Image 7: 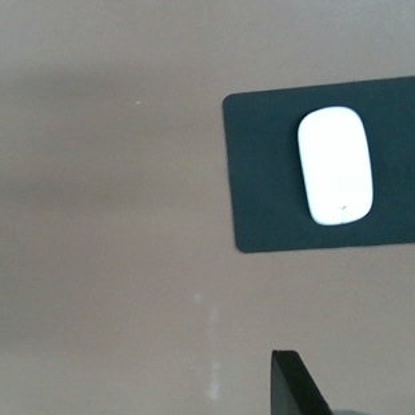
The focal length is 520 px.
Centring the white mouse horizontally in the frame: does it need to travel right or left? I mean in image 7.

left

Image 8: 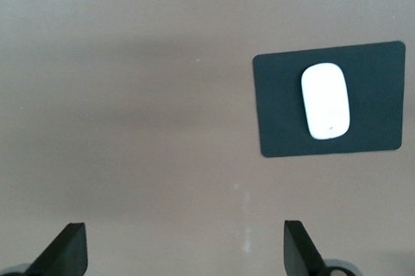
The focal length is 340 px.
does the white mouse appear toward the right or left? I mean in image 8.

right

